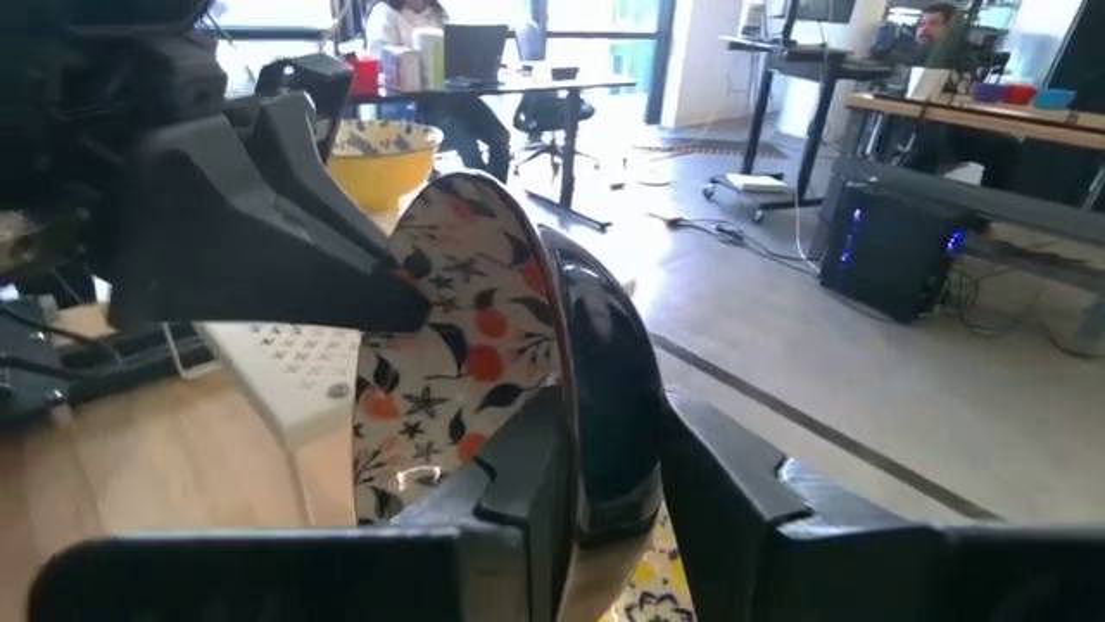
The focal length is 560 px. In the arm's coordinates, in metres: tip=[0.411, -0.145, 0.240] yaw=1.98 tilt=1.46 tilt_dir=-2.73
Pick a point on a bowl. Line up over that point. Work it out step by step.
Bowl: pixel (363, 173)
Where the gripper would land: (617, 407)
Gap right in the image ≈ -0.160 m
Gap up in the image ≈ 0.324 m
Image right, in the arm's axes = (cos(yaw), sin(yaw)) = (cos(1.98), sin(1.98)) = (-0.398, 0.917)
Image up, in the arm's axes = (-sin(yaw), cos(yaw)) = (-0.917, -0.398)
Move = gap right × image right + gap up × image up = -0.160 × (-0.398, 0.917) + 0.324 × (-0.917, -0.398) = (-0.233, -0.276) m
Goal = tip + move = (0.411, -0.145) + (-0.233, -0.276) = (0.178, -0.421) m
Length of the move = √((-0.233)² + (-0.276)²) = 0.361 m
Already lined up (within 0.02 m)? 0.361 ≥ 0.02, so no
